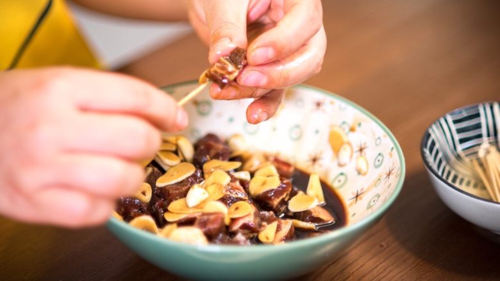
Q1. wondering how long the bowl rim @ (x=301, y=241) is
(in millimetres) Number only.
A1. 153

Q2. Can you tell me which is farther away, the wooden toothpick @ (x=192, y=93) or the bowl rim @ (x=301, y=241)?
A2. wooden toothpick

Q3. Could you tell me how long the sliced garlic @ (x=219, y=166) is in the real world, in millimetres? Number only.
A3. 24

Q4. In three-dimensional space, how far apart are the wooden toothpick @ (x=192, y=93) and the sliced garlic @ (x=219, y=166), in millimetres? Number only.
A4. 66

